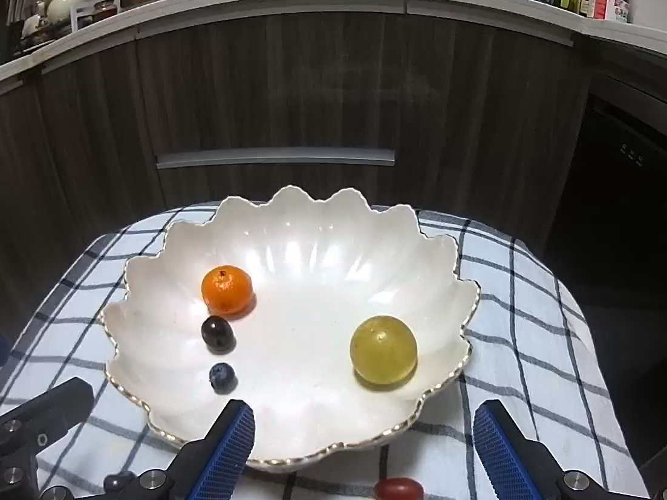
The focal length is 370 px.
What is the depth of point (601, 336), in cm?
61.7
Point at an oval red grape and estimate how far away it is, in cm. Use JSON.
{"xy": [404, 493], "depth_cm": 20.3}
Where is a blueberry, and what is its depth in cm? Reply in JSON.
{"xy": [215, 332], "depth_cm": 27.6}
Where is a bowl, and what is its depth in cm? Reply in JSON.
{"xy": [333, 263], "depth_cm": 36.1}
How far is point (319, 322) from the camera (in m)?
0.316
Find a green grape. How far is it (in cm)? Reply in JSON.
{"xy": [383, 353], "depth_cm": 24.5}
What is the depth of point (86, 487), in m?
0.190
